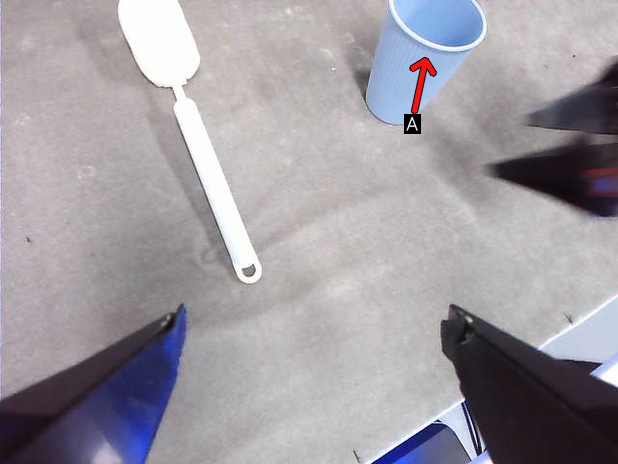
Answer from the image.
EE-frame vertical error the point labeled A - Up 7.7cm.
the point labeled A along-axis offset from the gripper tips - 26.2cm.
